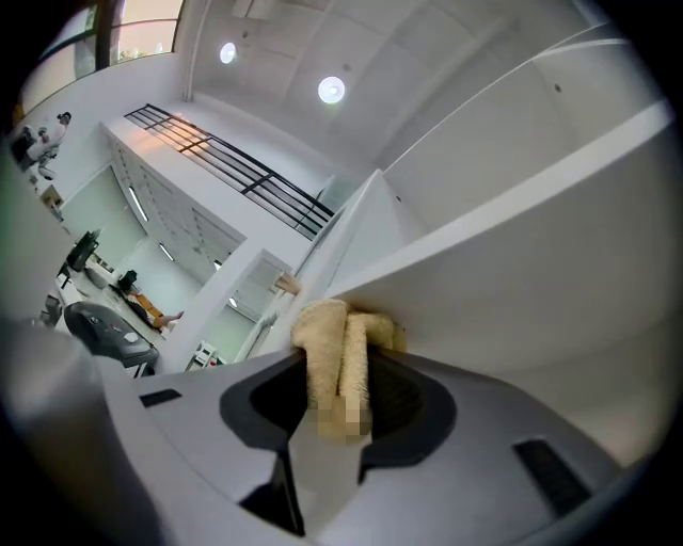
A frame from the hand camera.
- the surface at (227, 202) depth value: 1.6 m
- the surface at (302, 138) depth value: 3.0 m
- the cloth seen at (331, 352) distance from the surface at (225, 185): 2.4 m
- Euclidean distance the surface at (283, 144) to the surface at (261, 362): 4.2 m
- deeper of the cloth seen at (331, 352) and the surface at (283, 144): the surface at (283, 144)
